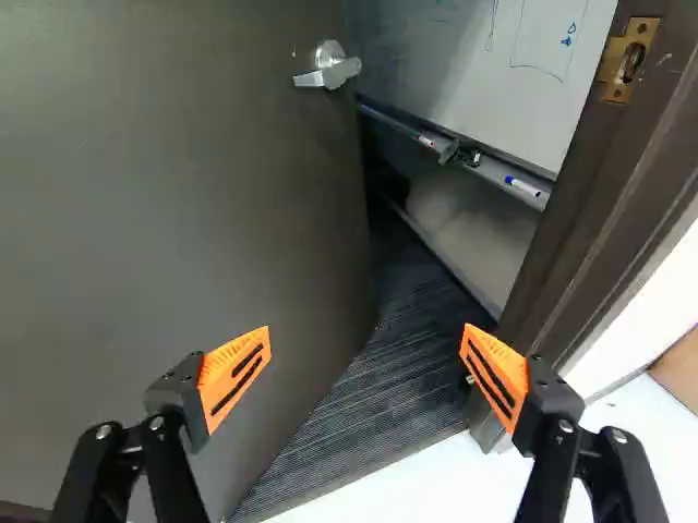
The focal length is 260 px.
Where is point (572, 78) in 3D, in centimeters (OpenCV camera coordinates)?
(46.4, -42.1, 55.0)

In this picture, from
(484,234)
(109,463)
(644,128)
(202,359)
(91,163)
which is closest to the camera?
(109,463)

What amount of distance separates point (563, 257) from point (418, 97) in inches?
41.73

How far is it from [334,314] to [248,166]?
553 mm

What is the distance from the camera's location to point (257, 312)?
0.62 metres

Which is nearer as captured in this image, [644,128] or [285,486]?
[644,128]

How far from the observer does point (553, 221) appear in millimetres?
369

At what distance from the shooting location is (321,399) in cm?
103.3

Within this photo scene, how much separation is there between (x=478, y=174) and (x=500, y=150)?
0.289 ft

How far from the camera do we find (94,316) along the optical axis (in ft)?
1.21

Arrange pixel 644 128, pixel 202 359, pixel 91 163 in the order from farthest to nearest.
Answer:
1. pixel 91 163
2. pixel 644 128
3. pixel 202 359

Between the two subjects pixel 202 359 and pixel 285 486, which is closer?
pixel 202 359

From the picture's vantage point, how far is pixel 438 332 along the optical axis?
1.20 meters

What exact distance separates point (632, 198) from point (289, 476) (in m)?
1.10

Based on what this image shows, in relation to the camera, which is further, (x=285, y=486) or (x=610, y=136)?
(x=285, y=486)

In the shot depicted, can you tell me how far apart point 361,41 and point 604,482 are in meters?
1.99

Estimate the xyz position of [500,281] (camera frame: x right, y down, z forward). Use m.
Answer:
(0.625, 0.040, 1.150)

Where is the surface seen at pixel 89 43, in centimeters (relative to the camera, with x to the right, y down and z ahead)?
(-30.0, -25.7, 27.4)

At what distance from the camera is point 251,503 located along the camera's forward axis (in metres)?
0.83

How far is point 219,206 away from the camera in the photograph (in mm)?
460

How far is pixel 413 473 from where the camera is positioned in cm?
83.3

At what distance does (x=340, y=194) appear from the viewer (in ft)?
2.33

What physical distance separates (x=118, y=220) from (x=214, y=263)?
0.16 meters
